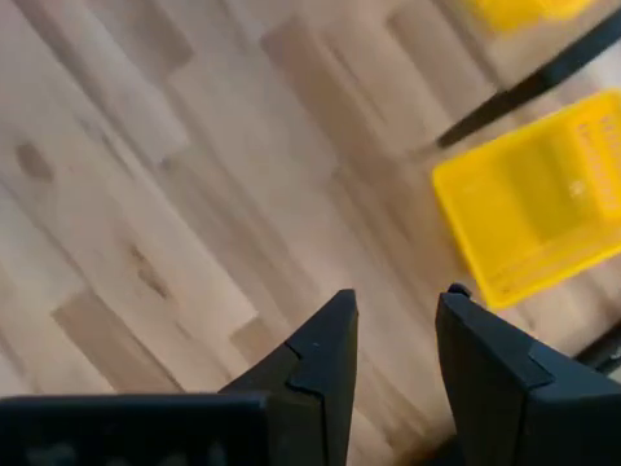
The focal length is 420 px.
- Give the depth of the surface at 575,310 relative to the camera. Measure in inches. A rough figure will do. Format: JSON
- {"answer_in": 14}
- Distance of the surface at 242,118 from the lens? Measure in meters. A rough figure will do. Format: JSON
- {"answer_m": 0.34}
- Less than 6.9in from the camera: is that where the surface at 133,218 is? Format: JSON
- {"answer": false}
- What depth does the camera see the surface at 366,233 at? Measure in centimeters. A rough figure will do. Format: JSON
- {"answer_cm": 35}
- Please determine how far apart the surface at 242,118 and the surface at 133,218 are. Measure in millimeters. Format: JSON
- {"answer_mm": 117}
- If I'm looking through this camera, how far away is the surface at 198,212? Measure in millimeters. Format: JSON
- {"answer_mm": 350}
